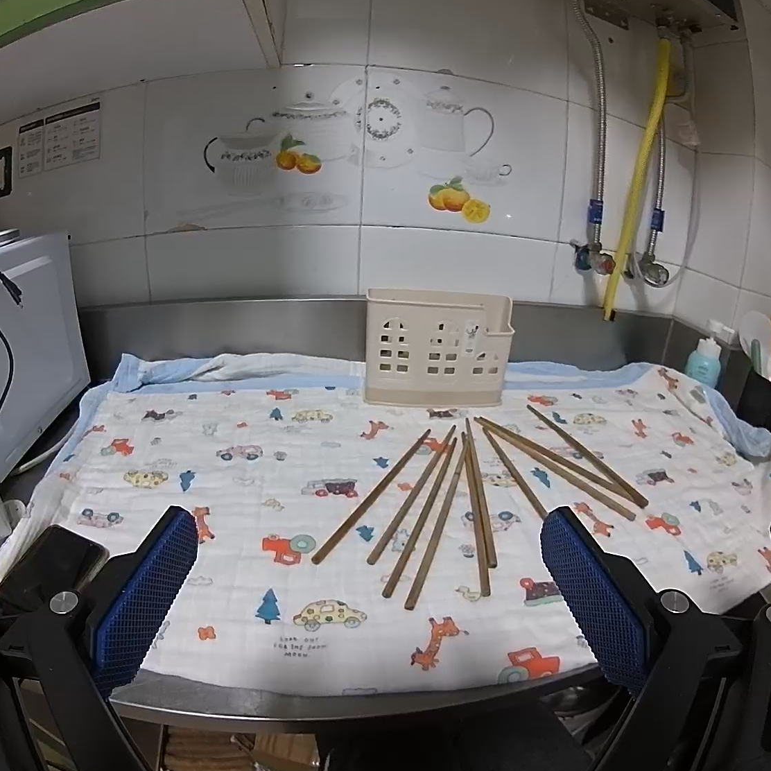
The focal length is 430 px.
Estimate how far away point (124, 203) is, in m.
0.529
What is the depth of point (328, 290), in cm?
63.9
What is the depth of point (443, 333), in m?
0.524
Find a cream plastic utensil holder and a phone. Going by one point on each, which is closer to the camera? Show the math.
Cream plastic utensil holder: at (439, 350), depth ~ 53.4 cm
Phone: at (62, 559), depth ~ 27.5 cm
Comparison: 27.5 < 53.4
Closer to the camera: phone
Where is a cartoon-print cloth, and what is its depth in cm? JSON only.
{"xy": [266, 466], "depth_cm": 43.6}
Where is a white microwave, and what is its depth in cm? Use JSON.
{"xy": [43, 356], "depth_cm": 43.4}
